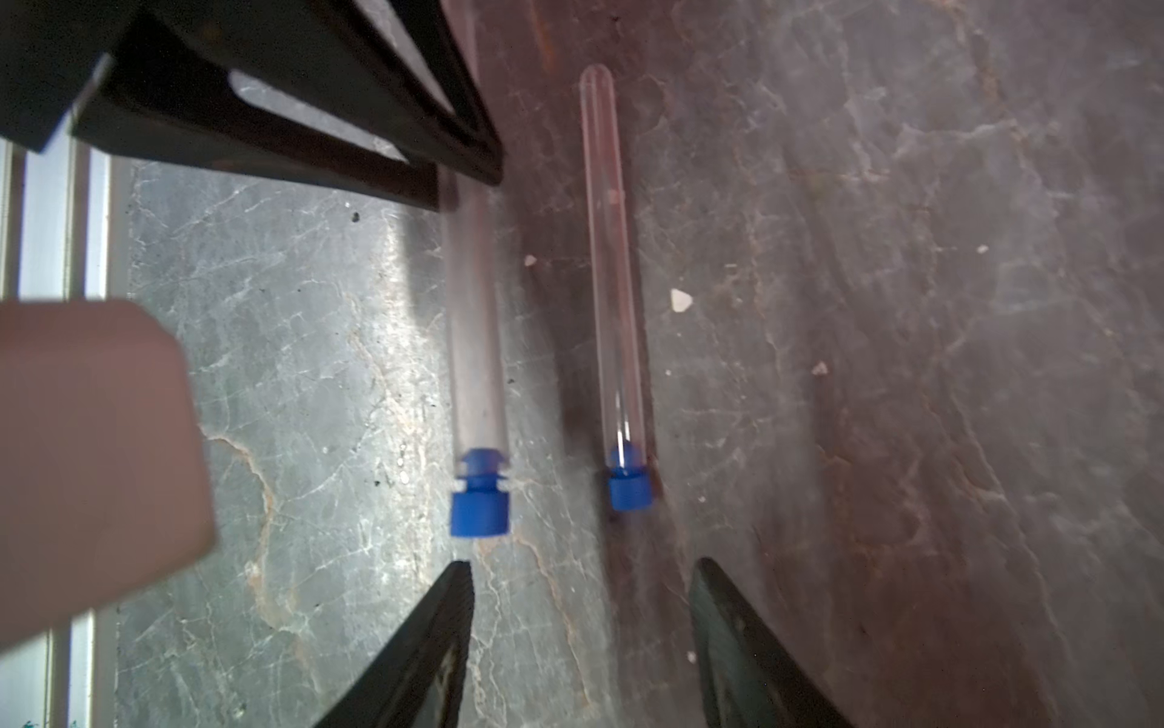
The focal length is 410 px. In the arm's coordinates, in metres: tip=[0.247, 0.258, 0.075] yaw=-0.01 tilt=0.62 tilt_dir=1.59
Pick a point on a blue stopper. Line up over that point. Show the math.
Blue stopper: pixel (479, 504)
Going straight down, the gripper lands at: (580, 528)
Gap right in the picture ≈ -0.026 m
Gap up in the picture ≈ 0.017 m
Picture right, in the arm's axes = (cos(yaw), sin(yaw)) = (cos(-0.01), sin(-0.01)) = (1.000, -0.010)
Picture up, in the arm's axes = (-sin(yaw), cos(yaw)) = (0.010, 1.000)
Move = gap right * picture right + gap up * picture up = -0.026 * (1.000, -0.010) + 0.017 * (0.010, 1.000) = (-0.026, 0.017) m
Target = tip + move = (0.247, 0.258) + (-0.026, 0.017) = (0.221, 0.275) m
Distance to move = sqrt((-0.026)^2 + 0.017^2) = 0.031 m
Lined up already (within 0.02 m)? 0.031 >= 0.02, so no
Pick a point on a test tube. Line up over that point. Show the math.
Test tube: pixel (616, 329)
Going straight down, the gripper lands at: (580, 528)
Gap right in the picture ≈ 0.013 m
Gap up in the picture ≈ 0.073 m
Picture right, in the arm's axes = (cos(yaw), sin(yaw)) = (cos(-0.01), sin(-0.01)) = (1.000, -0.010)
Picture up, in the arm's axes = (-sin(yaw), cos(yaw)) = (0.010, 1.000)
Move = gap right * picture right + gap up * picture up = 0.013 * (1.000, -0.010) + 0.073 * (0.010, 1.000) = (0.014, 0.073) m
Target = tip + move = (0.247, 0.258) + (0.014, 0.073) = (0.261, 0.331) m
Distance to move = sqrt(0.014^2 + 0.073^2) = 0.074 m
Lined up already (within 0.02 m)? 0.074 >= 0.02, so no
